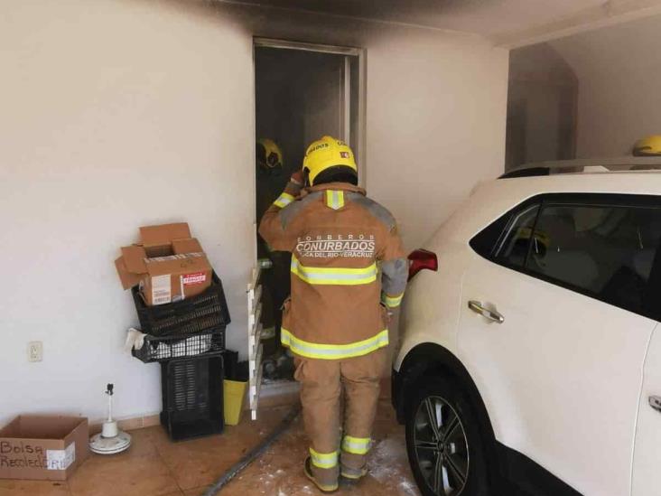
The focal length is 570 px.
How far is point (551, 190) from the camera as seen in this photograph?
6.93 feet

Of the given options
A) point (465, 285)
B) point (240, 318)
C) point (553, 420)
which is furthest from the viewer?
point (240, 318)

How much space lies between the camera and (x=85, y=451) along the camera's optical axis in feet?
10.1

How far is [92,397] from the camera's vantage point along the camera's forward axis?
3334 mm

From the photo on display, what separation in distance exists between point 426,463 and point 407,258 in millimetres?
943

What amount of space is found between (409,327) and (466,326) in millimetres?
460

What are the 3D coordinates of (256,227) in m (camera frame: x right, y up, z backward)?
(-0.52, 0.15, -3.99)

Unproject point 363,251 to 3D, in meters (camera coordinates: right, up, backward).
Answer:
(0.15, -0.02, -2.58)

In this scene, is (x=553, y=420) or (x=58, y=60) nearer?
(x=553, y=420)

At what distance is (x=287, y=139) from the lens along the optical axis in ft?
17.7

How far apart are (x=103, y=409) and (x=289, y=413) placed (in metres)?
1.11

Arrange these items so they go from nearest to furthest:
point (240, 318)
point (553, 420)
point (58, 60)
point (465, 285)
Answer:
point (553, 420) → point (465, 285) → point (58, 60) → point (240, 318)

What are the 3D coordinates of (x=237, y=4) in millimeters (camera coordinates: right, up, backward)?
(-559, 1453, -3402)

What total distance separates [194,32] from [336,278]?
1.78 m

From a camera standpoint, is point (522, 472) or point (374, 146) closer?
point (522, 472)

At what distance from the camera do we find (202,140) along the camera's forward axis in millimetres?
3410

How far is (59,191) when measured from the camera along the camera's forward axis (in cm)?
313

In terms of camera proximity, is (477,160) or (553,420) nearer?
(553,420)

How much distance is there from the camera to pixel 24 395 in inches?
125

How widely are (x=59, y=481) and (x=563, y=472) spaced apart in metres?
2.39

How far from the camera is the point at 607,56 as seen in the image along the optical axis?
4.92 m

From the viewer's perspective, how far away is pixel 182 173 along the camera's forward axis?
11.1 ft

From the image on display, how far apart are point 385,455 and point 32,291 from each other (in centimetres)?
213
